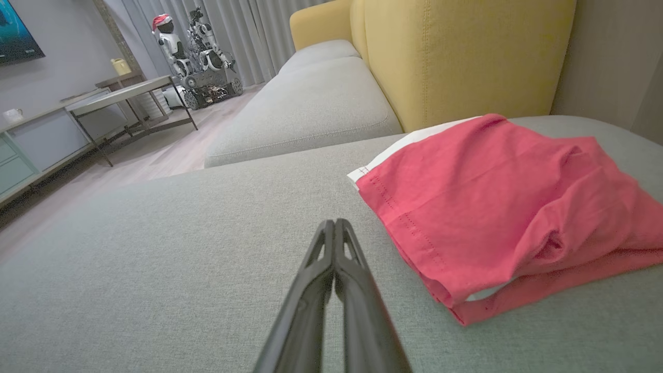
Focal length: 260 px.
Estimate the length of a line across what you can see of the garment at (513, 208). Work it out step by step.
True span ≈ 15.8 cm
Opposite edges: (484, 116), (542, 297)
Span in the image = sqrt((542 - 484)^2 + (297 - 116)^2) = 190 px
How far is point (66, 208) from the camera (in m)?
1.501
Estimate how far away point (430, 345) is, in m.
0.181
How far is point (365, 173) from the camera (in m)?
0.235
